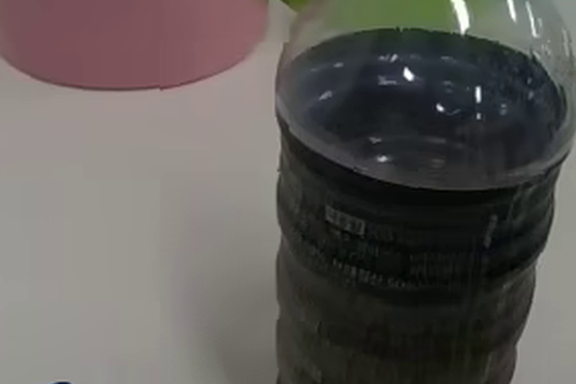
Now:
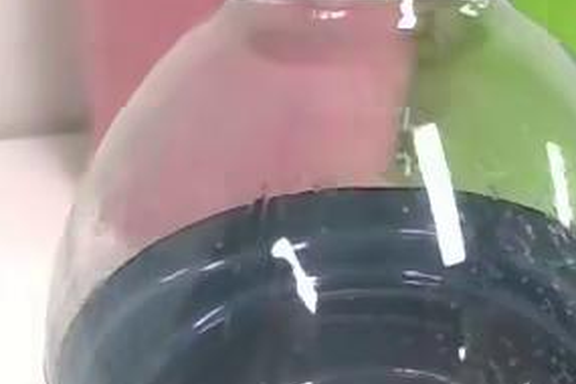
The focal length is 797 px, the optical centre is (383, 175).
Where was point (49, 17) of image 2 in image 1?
out of view
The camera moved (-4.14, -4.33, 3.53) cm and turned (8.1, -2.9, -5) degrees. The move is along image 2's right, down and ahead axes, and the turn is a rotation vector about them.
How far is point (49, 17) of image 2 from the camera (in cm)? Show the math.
Same point in image 1: out of view, so can't triangulate
Estimated depth ~ 43.9 cm
